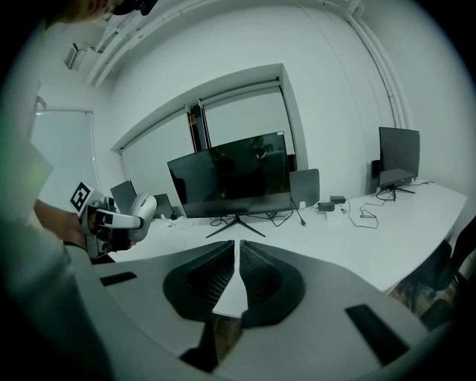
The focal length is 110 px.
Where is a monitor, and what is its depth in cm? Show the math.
Pixel: (239, 178)
Edges: (225, 144), (234, 215)
Span in pixels = sqrt((234 - 225)**2 + (215 - 144)**2) = 72 px
Actual span ~ 35.1 cm
Depth = focal length * actual span / span in pixels = 110 * 35.1 / 72 = 53.6 cm
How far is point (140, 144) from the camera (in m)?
1.04
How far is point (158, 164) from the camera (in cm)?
104.1
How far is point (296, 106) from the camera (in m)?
0.59
